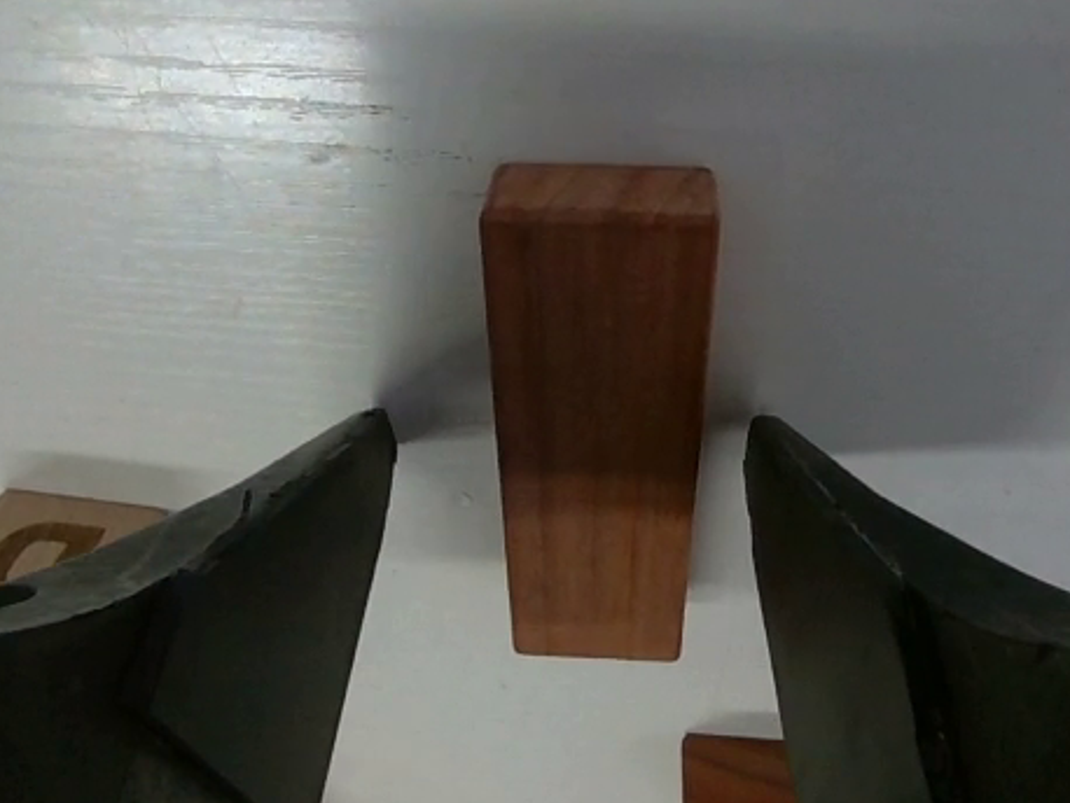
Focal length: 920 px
Wider than 1 cm? I mean the reddish-brown wooden bar. True or false?
True.
